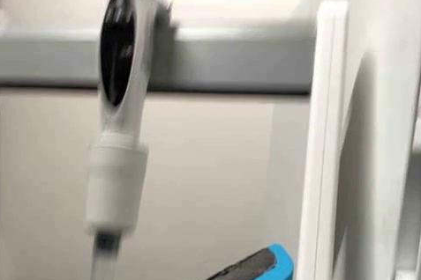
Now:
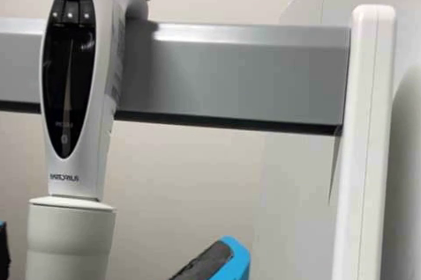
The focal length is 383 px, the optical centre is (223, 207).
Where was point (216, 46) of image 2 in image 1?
[220, 40]
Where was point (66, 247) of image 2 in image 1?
[118, 174]
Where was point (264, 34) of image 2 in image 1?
[254, 30]
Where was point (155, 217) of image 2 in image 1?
[180, 221]
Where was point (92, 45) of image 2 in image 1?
[134, 40]
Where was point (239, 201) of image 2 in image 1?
[257, 204]
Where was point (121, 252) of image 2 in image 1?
[149, 255]
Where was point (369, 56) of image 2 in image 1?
[328, 40]
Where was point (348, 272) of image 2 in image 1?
[315, 190]
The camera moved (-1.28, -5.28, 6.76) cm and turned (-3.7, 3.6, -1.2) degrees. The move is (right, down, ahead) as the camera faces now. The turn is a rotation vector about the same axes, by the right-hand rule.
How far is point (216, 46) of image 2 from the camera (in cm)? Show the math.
Same point in image 1: (220, 40)
Lens distortion: small
Without the rotation = (220, 40) rotated by (3.7, -3.6, 1.2) degrees = (199, 9)
Parallax in y = 9 - 46 = -37 px
Pixels from centre = 9 - 207 = -198 px
Depth = (focal length * move down - pixels from centre * move ahead) / parallax = (383 * (-5.28) - (-198) * 6.76) / (-37) = (-2022.24 - (-1338.48)) / (-37) = -683.76 / (-37) = 18.5 cm
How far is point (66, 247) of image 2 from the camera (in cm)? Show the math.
Same point in image 1: (118, 174)
Lens distortion: small
Without the rotation = (118, 174) rotated by (3.7, -3.6, 1.2) degrees = (92, 145)
Parallax in y = 145 - 247 = -102 px
Pixels from centre = 145 - 207 = -62 px
Depth = (focal length * move down - pixels from centre * move ahead) / parallax = (383 * (-5.28) - (-62) * 6.76) / (-102) = (-2022.24 - (-419.12)) / (-102) = -1603.12 / (-102) = 15.7 cm
